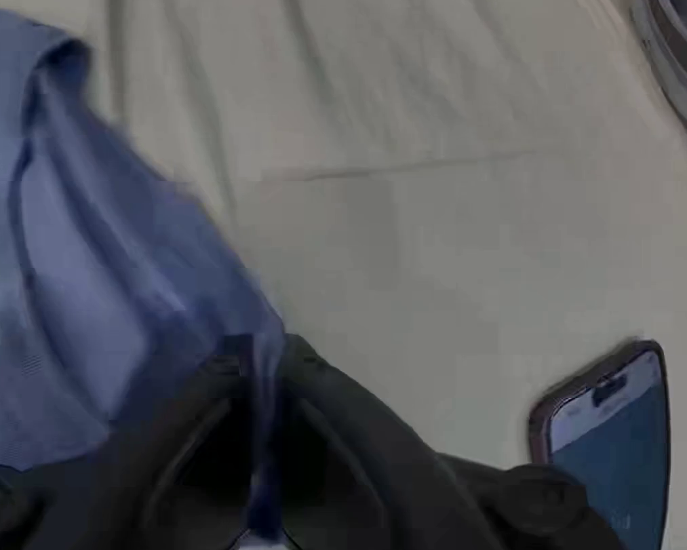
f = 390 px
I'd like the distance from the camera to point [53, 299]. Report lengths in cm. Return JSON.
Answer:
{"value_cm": 10.6}
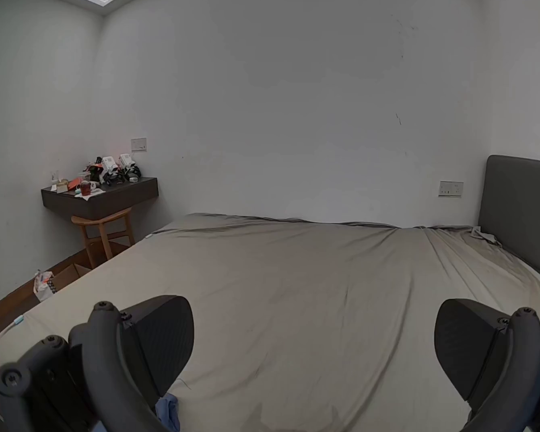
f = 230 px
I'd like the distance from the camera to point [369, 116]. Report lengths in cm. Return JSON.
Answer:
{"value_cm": 110.3}
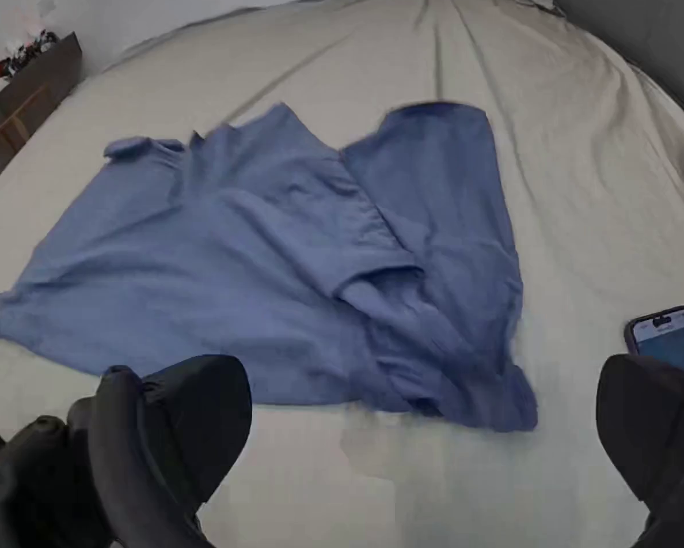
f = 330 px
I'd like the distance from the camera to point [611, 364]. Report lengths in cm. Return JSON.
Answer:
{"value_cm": 7.4}
